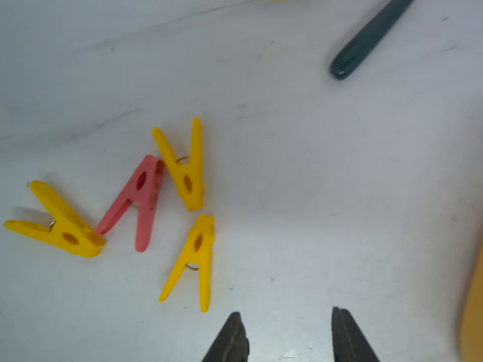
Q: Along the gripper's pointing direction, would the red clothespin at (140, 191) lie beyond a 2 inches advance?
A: yep
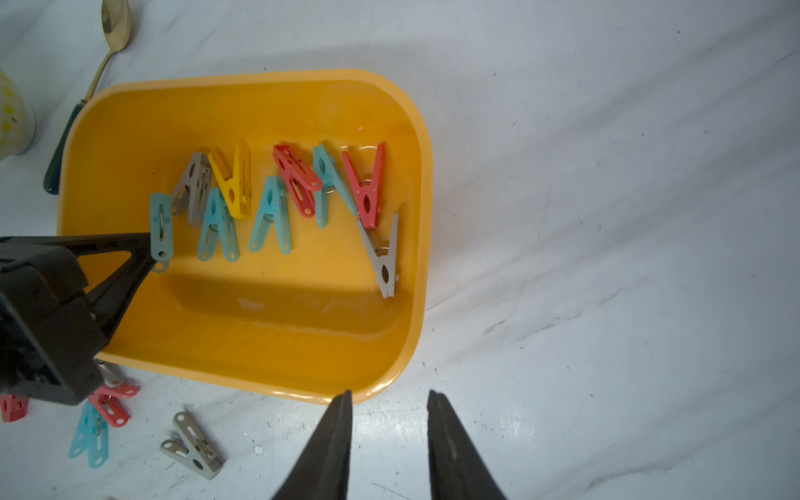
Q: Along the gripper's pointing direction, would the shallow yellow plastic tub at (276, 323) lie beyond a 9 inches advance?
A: nope
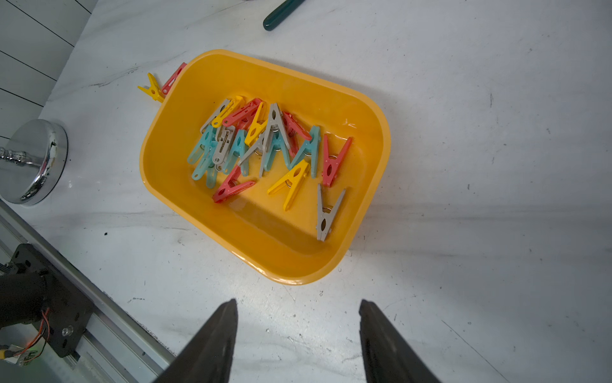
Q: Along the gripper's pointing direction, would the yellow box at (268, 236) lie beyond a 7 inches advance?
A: nope
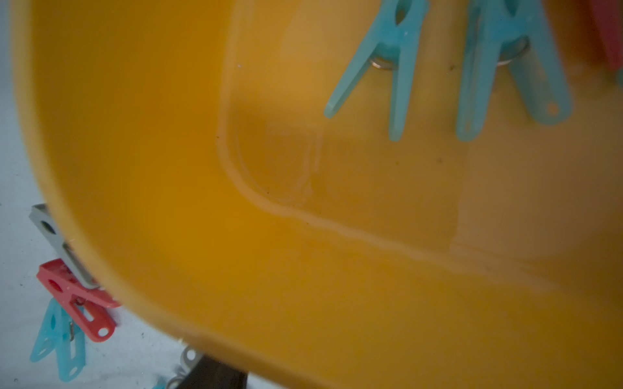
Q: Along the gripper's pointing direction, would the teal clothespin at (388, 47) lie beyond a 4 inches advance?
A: nope
